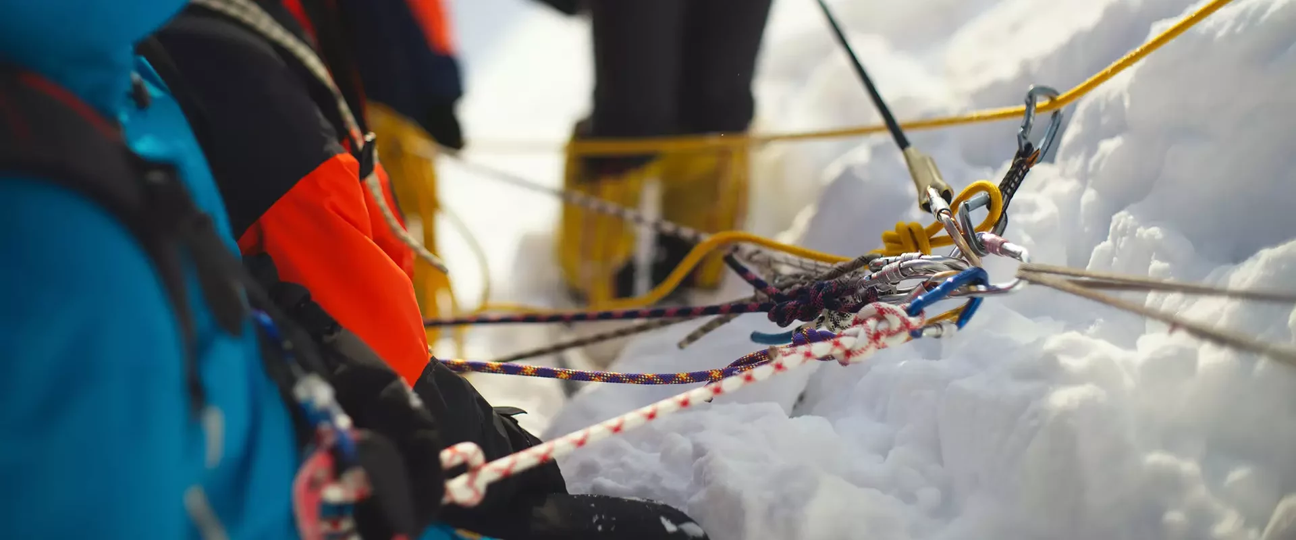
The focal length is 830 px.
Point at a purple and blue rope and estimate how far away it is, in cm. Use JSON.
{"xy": [632, 376], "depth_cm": 97.1}
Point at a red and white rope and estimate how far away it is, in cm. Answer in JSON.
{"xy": [842, 346], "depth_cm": 81.0}
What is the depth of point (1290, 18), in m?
0.97
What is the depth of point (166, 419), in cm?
56.5
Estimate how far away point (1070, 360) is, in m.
0.94
